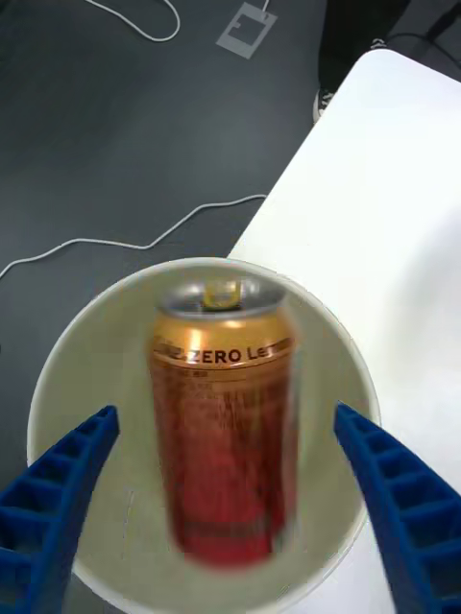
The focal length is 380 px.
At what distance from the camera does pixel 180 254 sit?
1.31 m

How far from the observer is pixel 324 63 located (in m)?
1.42

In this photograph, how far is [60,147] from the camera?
4.599 feet

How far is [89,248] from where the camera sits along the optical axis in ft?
4.29

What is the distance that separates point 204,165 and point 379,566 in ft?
4.27

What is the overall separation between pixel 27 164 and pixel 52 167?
94 millimetres

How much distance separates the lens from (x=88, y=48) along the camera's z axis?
1.51m

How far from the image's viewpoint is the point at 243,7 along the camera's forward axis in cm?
155.2

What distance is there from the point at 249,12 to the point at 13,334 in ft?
5.13

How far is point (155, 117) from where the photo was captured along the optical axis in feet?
4.71

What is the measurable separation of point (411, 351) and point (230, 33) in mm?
1605

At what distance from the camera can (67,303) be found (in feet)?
4.15

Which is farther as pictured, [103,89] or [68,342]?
[103,89]

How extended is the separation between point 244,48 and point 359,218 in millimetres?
1390

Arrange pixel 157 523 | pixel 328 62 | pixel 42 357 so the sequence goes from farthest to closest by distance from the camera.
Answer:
pixel 328 62, pixel 42 357, pixel 157 523

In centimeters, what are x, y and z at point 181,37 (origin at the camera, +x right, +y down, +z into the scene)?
(-19.5, -110.4, 152.0)

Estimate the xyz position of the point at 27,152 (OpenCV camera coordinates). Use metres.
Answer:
(-0.752, -0.586, 1.395)

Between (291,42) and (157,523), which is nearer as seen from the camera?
(157,523)

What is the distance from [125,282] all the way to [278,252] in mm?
279

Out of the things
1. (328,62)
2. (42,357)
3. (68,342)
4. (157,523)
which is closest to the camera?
(68,342)

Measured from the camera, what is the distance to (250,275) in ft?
0.79

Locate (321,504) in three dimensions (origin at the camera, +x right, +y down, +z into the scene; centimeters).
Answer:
(6.0, 12.8, 24.6)
